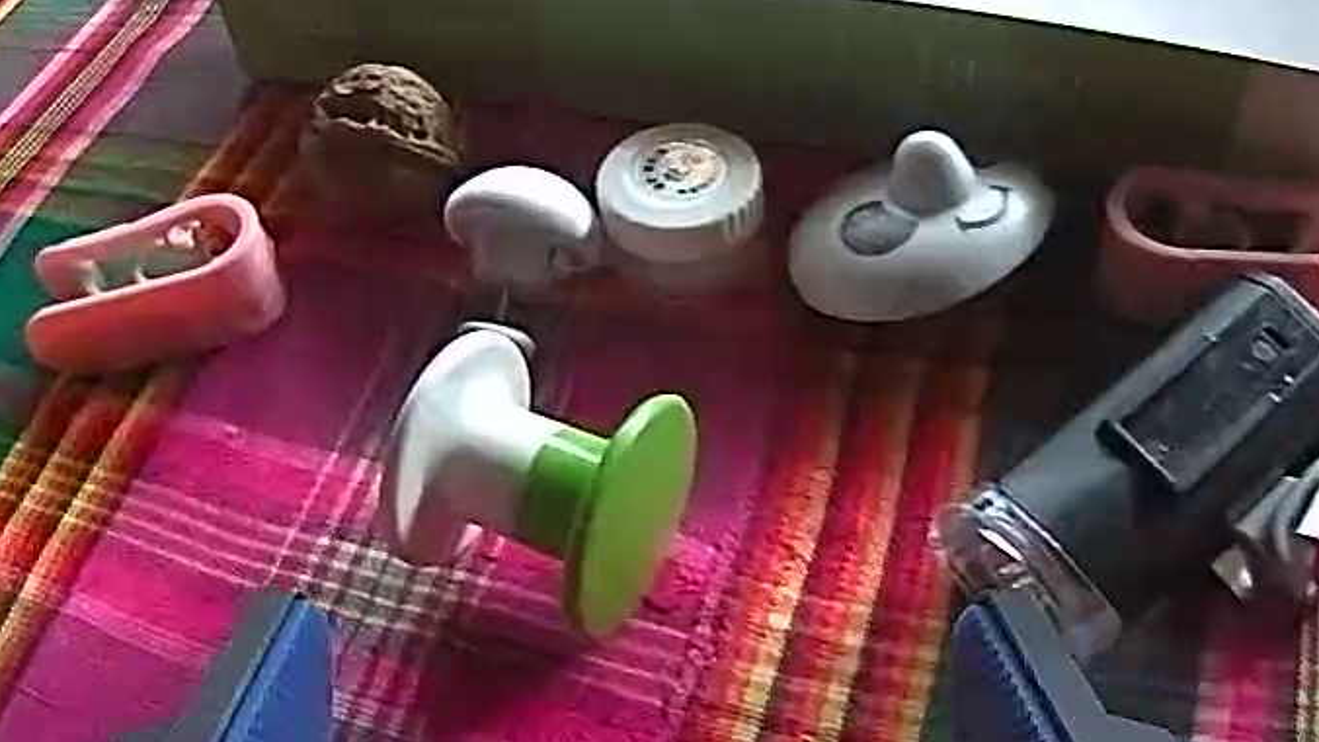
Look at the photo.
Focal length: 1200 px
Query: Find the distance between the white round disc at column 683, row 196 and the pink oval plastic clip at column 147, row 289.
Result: The real-world distance between the white round disc and the pink oval plastic clip is approximately 9.1 centimetres.
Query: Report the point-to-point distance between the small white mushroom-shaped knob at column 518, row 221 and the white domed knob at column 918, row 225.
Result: Measured point to point, the small white mushroom-shaped knob at column 518, row 221 and the white domed knob at column 918, row 225 are 6.2 centimetres apart.
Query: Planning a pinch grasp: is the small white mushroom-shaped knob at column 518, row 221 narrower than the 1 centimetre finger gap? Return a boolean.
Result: False
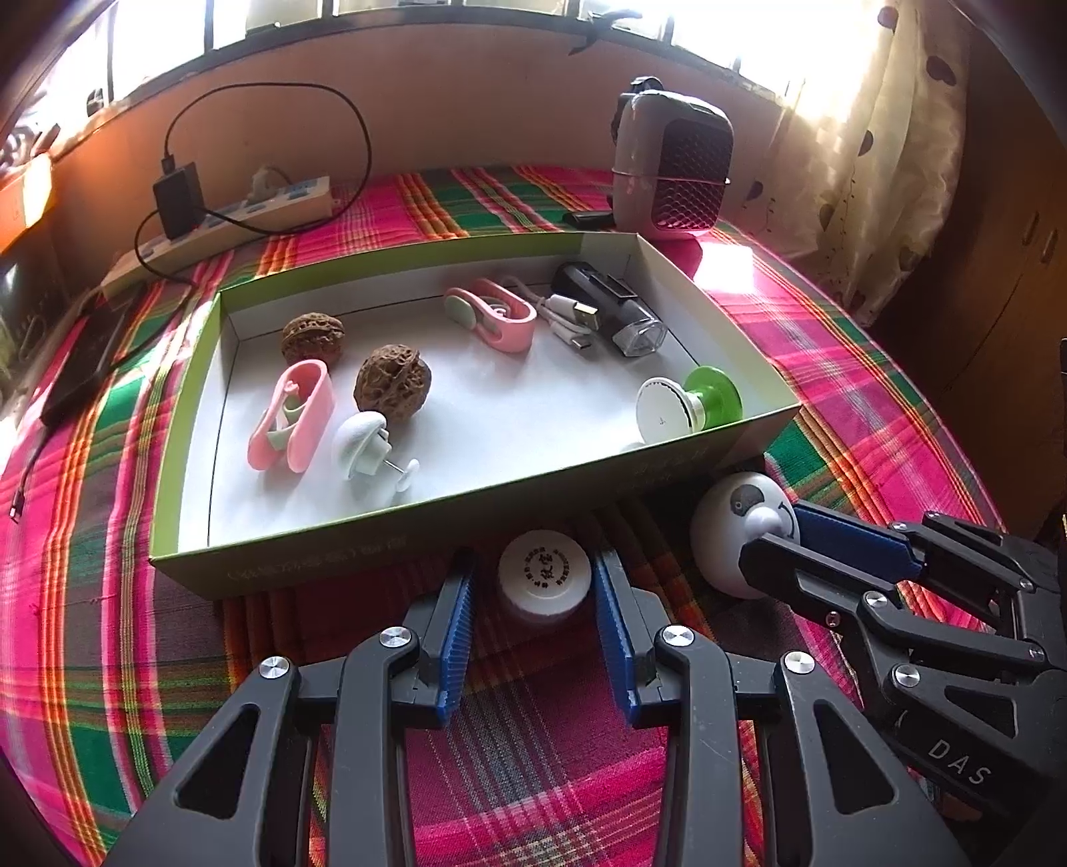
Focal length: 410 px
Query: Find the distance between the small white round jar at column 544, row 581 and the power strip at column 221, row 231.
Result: The real-world distance between the small white round jar and the power strip is approximately 38.1 centimetres.
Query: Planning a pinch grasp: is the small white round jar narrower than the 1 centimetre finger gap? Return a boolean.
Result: False
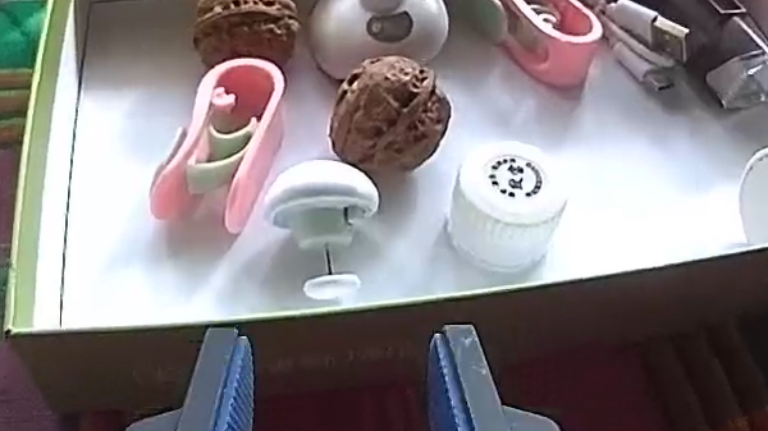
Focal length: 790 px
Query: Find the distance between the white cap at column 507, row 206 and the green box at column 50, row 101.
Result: The real-world distance between the white cap and the green box is approximately 11.2 centimetres.
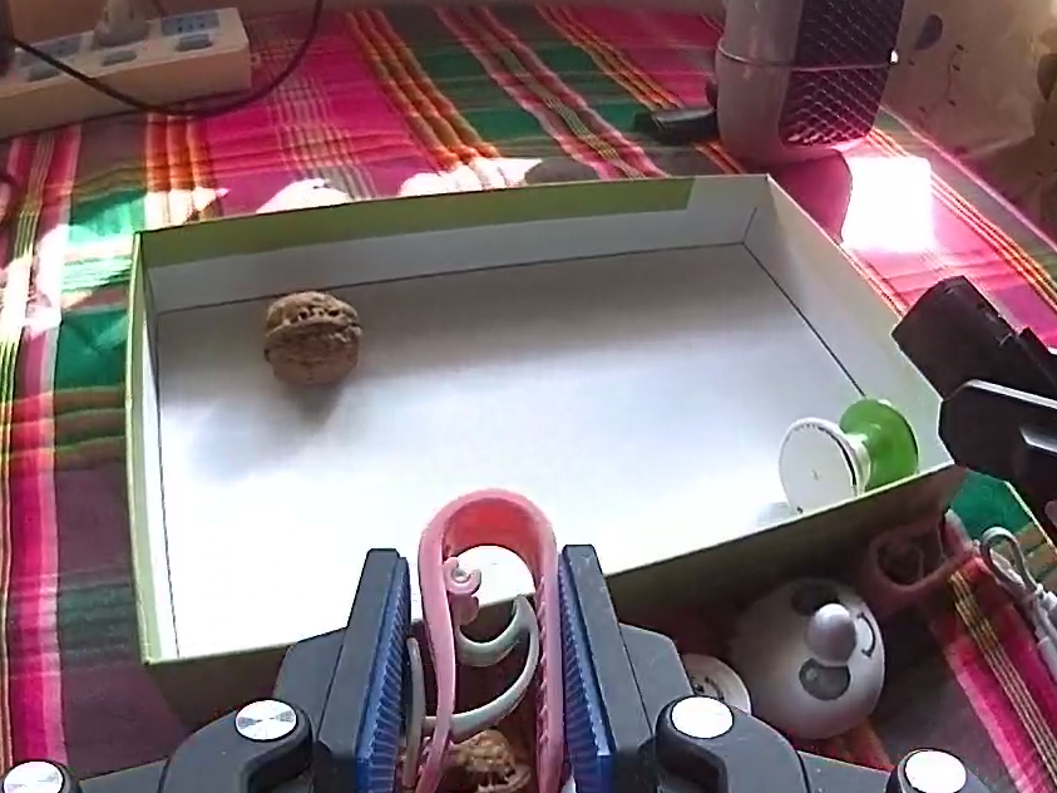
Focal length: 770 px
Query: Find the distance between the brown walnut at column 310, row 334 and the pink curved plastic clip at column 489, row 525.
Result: The real-world distance between the brown walnut and the pink curved plastic clip is approximately 11.9 centimetres.
